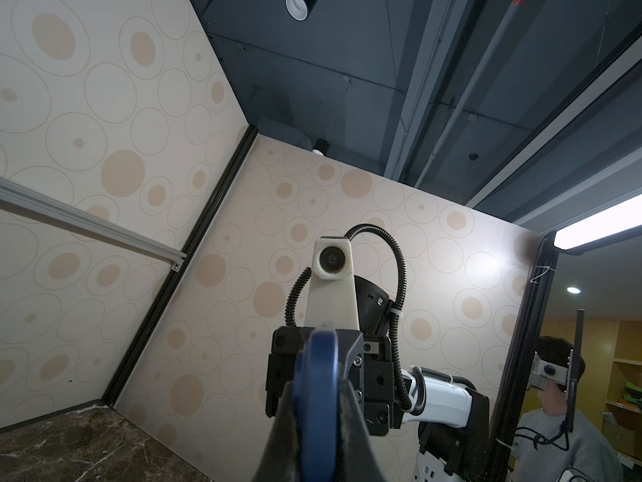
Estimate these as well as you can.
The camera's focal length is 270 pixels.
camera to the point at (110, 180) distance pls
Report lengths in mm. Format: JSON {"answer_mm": 585}
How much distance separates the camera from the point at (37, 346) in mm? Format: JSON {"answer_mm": 576}
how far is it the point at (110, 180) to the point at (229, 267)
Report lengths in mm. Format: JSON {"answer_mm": 396}
